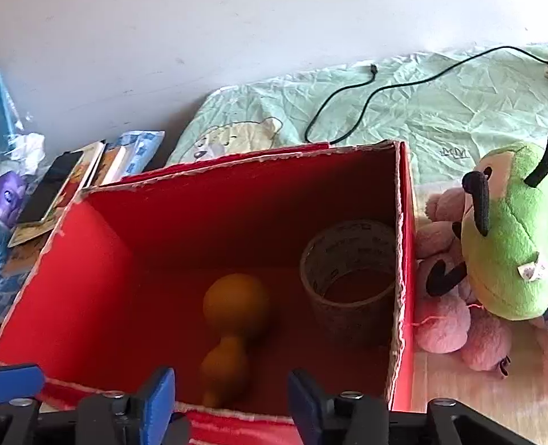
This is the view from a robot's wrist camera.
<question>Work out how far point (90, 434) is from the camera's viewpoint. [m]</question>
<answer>0.065 meters</answer>
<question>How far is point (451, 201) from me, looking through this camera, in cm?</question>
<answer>26.7 centimeters</answer>
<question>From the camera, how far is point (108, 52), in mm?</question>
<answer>603 millimeters</answer>
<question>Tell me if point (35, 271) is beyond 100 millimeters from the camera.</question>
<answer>Yes</answer>
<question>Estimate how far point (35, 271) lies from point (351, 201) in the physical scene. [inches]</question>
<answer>9.1 inches</answer>
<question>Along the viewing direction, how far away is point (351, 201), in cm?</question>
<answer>26.9 centimeters</answer>
